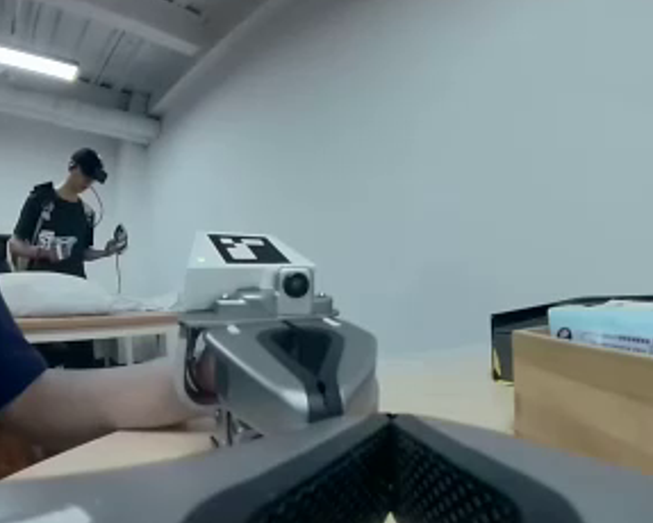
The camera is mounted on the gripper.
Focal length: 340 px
The spot at pixel [326, 137] is at a depth of 1588 mm.
For the spot at pixel [565, 55] versus the spot at pixel [144, 219], closer to the camera is the spot at pixel [565, 55].
The spot at pixel [233, 26] sits deeper in the scene than the spot at pixel [483, 274], by 1079 mm.
Going straight from the spot at pixel [144, 219] to the spot at pixel [483, 274] covers 3121 mm.
The spot at pixel [585, 12] sits 806 mm from the camera.
In the real scene, the spot at pixel [233, 26] and the spot at pixel [585, 12] are separated by 2202 mm, point to point.
